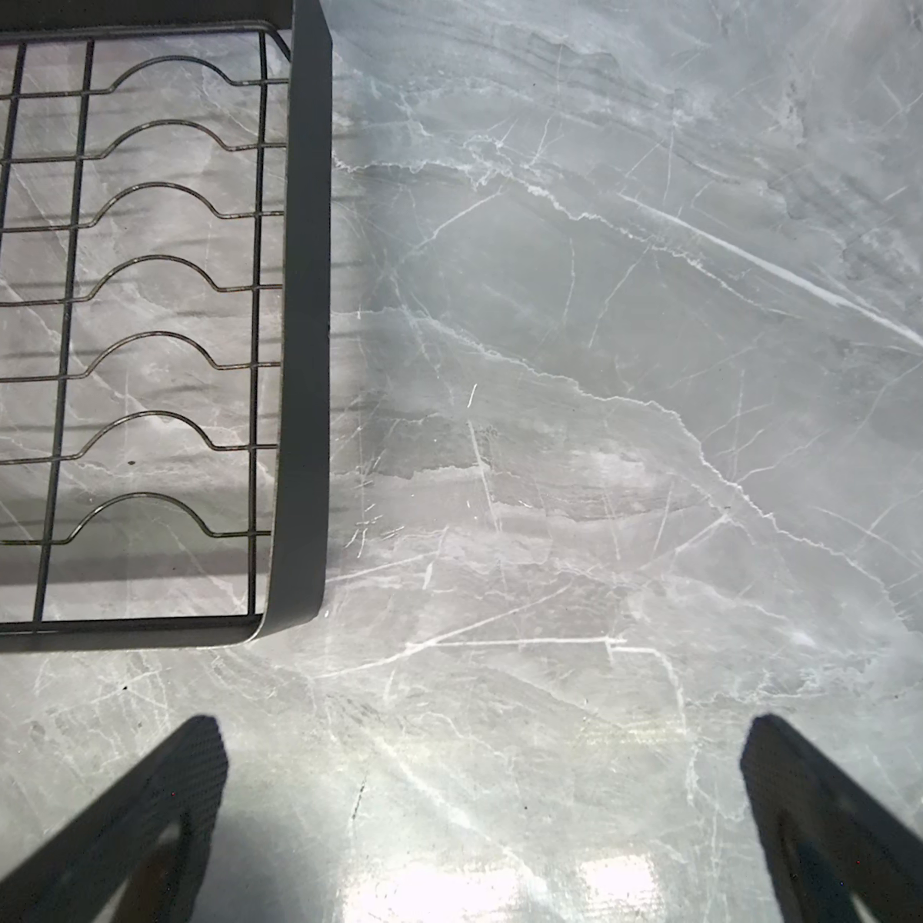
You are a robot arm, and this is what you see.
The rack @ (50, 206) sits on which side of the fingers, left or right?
left
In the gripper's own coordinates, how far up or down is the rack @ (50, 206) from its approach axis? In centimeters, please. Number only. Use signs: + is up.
7.4
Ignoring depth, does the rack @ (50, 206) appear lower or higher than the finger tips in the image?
higher
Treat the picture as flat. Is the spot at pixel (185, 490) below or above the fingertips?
above
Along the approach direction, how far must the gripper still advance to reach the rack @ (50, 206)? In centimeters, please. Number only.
22.7
